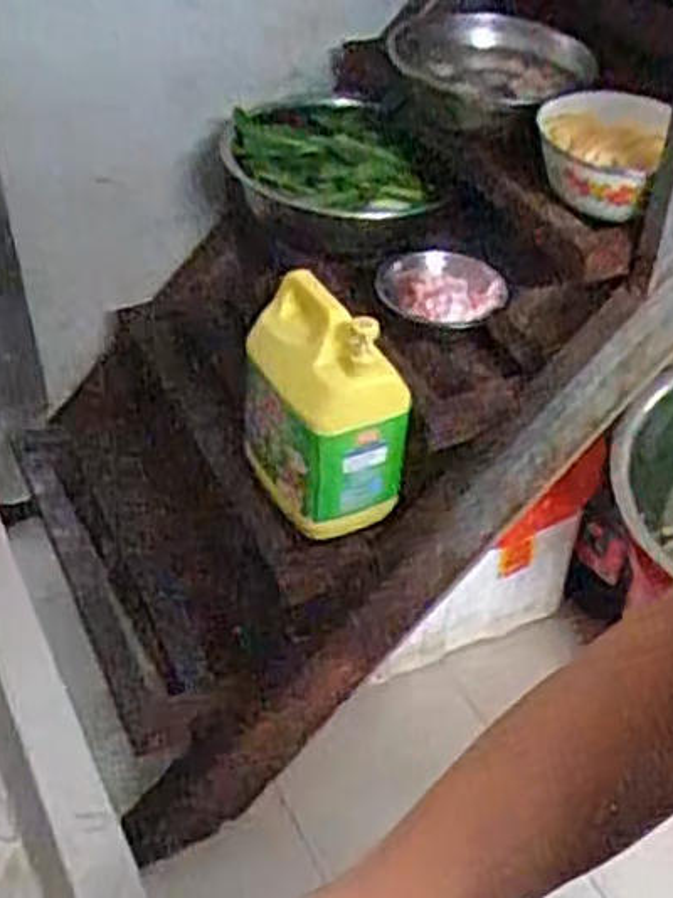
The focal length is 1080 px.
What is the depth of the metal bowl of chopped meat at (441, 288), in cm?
130.7
